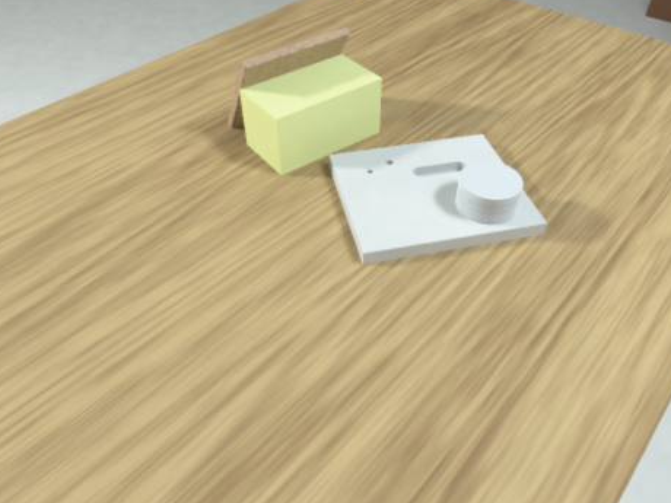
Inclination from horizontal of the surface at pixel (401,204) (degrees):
0 deg
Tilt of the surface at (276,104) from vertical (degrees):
90 deg
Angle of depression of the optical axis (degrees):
45 deg
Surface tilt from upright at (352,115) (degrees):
0 deg
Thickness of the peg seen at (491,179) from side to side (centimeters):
4 centimetres
